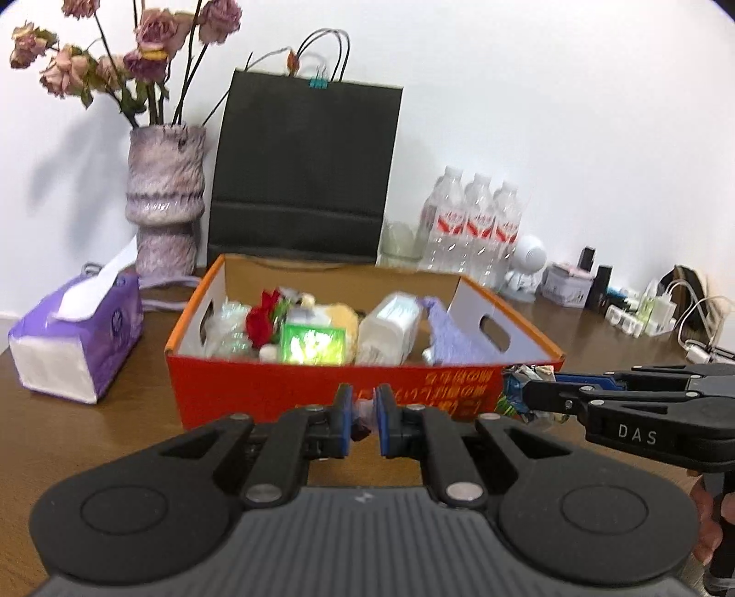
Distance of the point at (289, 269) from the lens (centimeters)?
Looks like 40.3 centimeters.

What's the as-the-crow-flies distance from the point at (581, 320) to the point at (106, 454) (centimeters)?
Around 75.9 centimeters, point to point.

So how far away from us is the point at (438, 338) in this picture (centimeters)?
Estimated at 32.1 centimeters.

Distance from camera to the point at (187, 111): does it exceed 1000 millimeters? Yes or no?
No.

